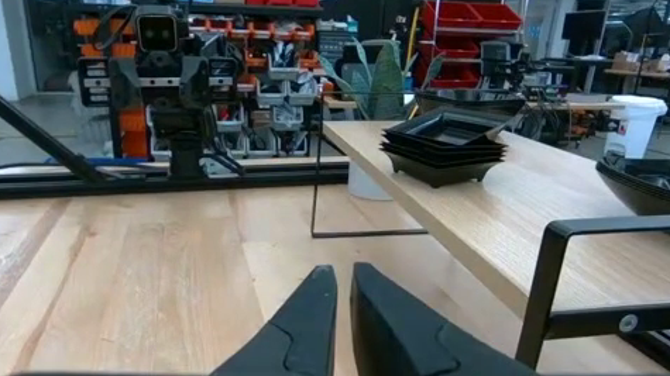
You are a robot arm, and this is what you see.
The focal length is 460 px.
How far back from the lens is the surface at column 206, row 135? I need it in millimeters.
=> 726 millimeters
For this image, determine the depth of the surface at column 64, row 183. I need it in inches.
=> 26.6 inches
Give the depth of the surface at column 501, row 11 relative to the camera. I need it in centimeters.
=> 502.8 centimeters
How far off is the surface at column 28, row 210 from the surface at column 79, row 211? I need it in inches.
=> 2.9 inches
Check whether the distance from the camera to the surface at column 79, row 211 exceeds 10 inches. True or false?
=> true
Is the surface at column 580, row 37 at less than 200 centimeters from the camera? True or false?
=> false
